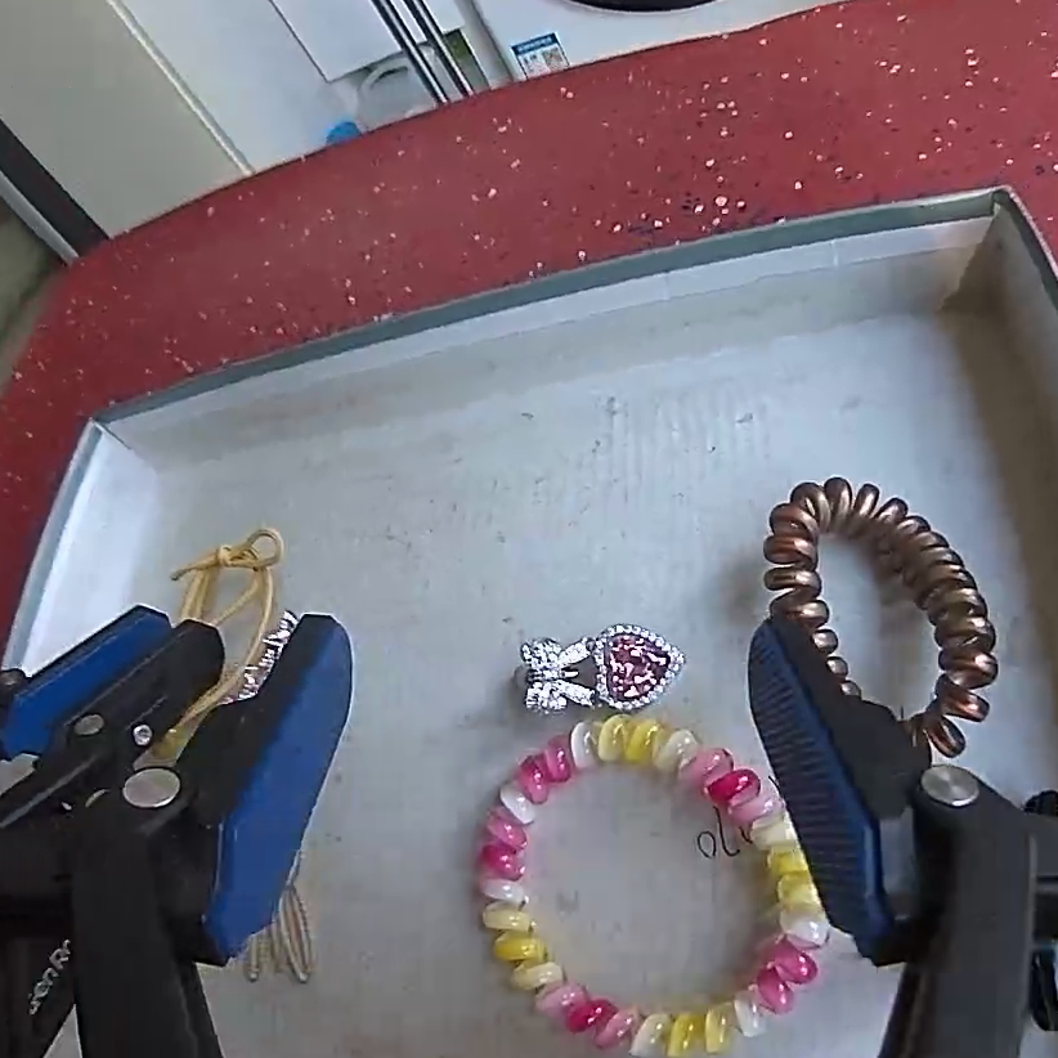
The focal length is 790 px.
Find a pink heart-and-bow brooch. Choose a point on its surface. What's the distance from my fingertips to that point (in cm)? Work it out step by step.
Where the fingertips would meet: pixel (552, 648), depth ≈ 12.9 cm
Pink heart-and-bow brooch: pixel (608, 669), depth ≈ 15.2 cm
Ahead = object depth − fingertip depth = 15.2 − 12.9 = 2.3 cm
Right of the fingertips ≈ 1.1 cm
Down from the fingertips ≈ 1.1 cm
Distance = √(ahead² + right² + down²) = √(2.3² + 1.1² + 1.1²) = 2.8 cm
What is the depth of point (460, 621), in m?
0.18
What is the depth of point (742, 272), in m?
0.18
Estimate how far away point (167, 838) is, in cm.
6.8
